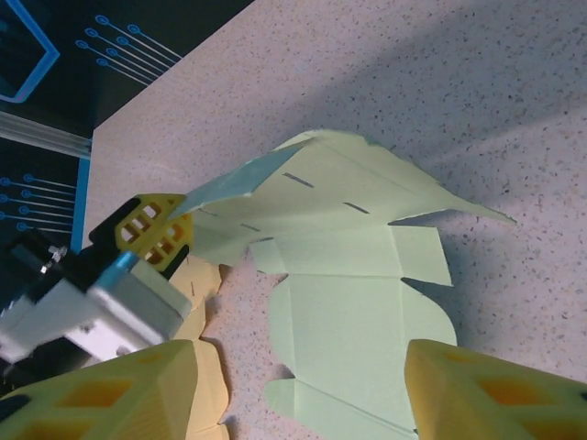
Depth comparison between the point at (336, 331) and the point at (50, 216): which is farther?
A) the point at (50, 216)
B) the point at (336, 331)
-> A
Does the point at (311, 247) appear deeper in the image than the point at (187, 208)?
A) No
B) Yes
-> B
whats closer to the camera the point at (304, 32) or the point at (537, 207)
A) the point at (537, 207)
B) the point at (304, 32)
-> A
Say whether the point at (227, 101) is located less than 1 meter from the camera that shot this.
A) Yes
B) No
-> A
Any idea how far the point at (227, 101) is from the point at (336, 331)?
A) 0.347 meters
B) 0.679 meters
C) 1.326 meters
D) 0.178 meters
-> A
